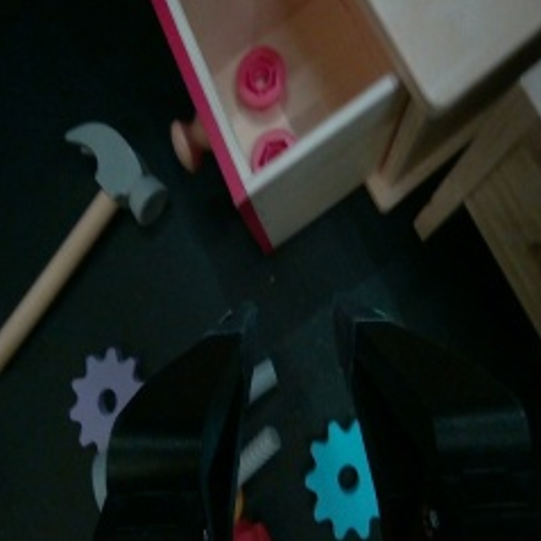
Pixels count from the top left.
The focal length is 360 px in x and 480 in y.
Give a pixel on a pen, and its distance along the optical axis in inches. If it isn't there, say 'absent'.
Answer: absent
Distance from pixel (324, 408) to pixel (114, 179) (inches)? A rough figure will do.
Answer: 7 in
